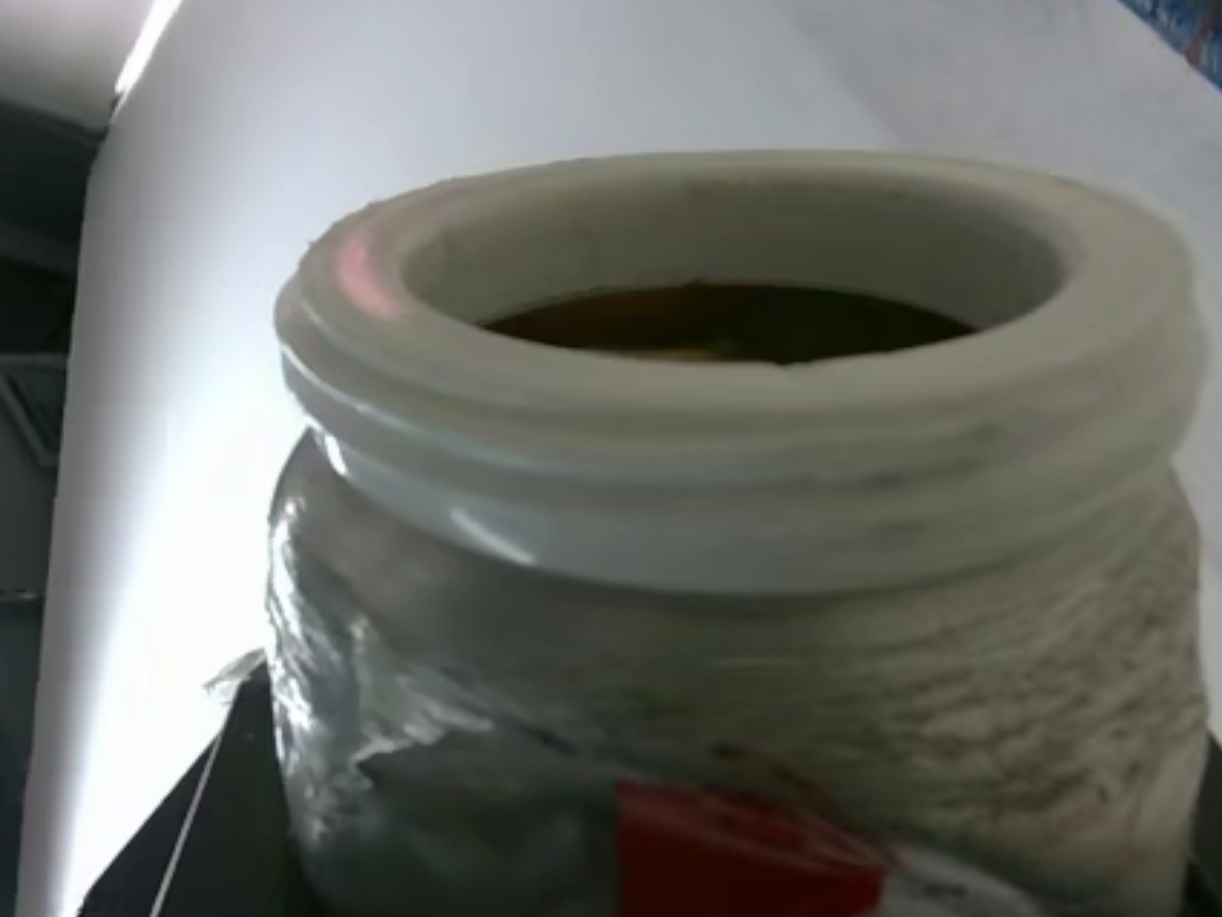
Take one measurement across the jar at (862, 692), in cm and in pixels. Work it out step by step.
Actual size ≈ 5.1 cm
Edge pixels: (277, 692), (1200, 692)
Size in pixels = 1200 - 277 = 923 px
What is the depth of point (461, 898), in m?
0.061
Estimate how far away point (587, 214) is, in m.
0.069
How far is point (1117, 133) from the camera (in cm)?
60.0
